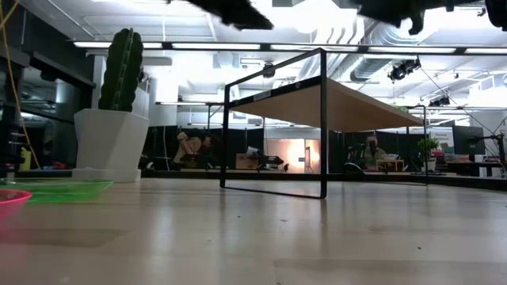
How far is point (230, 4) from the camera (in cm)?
45.3
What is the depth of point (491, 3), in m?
0.374
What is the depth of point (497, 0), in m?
0.367
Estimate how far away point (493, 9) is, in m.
0.371
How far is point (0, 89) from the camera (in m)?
0.410
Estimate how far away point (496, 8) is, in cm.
36.8
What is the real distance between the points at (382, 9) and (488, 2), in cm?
14.3
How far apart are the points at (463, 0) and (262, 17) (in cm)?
30.0
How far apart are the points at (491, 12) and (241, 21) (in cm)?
38.2
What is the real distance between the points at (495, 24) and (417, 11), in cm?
11.3
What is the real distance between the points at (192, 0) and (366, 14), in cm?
32.0
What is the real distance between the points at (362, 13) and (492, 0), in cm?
17.9
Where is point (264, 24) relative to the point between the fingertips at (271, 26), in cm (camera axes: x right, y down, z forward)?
-1.2, -0.1, -0.7
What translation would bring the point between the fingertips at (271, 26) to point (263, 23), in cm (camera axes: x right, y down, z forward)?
-1.5, -0.3, -0.7
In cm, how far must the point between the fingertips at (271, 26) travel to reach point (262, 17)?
2.3
